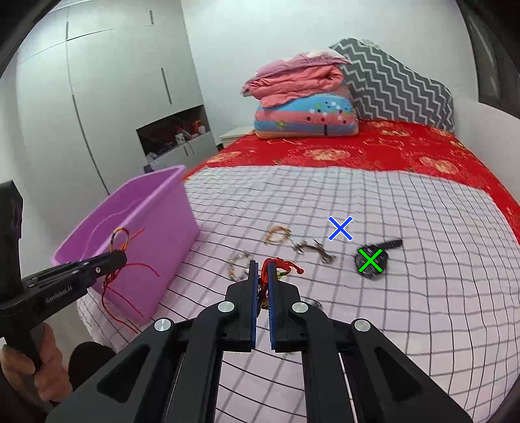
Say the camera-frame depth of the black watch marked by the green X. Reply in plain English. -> Depth: 31.2 centimetres.
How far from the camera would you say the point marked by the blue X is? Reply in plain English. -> The point marked by the blue X sits about 44.7 centimetres away.
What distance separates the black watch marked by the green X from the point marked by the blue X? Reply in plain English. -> I'd say 14.4 centimetres.
